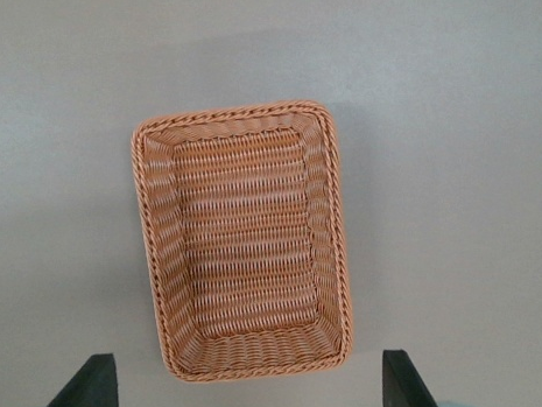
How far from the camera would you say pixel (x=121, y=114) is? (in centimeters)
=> 59.5
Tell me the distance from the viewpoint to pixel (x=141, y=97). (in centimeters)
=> 59.0
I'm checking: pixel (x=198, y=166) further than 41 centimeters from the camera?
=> yes
